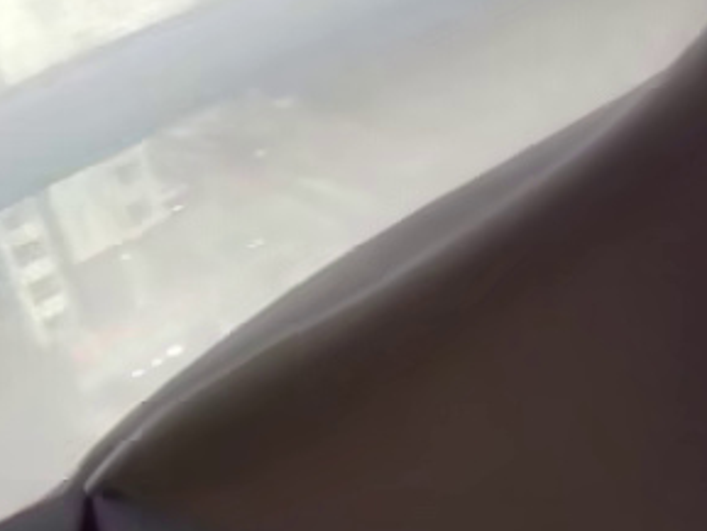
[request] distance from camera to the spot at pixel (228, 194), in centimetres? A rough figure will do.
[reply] 60cm.
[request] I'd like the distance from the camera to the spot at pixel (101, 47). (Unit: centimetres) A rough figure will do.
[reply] 51cm.
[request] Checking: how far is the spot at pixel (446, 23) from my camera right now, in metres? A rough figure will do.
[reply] 0.70m.
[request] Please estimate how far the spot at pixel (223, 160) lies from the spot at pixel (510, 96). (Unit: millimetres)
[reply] 311mm.
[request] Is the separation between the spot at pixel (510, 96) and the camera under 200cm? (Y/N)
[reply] Y.
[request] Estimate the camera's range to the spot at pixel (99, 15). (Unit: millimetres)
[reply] 503mm.
